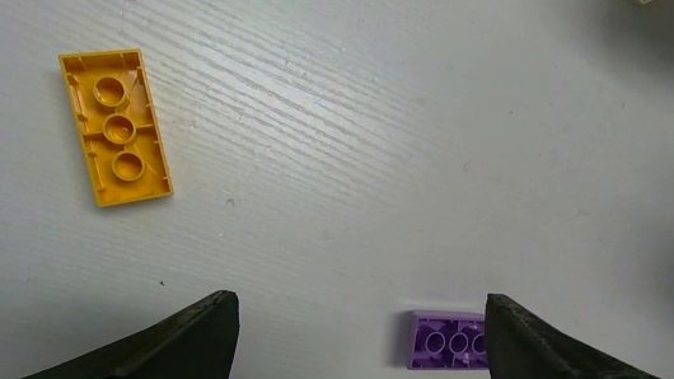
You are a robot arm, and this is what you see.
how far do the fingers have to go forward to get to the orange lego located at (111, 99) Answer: About 0.104m.
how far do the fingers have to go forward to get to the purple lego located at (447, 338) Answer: About 0.063m.
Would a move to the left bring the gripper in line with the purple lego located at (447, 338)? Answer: No.
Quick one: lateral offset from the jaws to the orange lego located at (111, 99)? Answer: Left 0.111m.
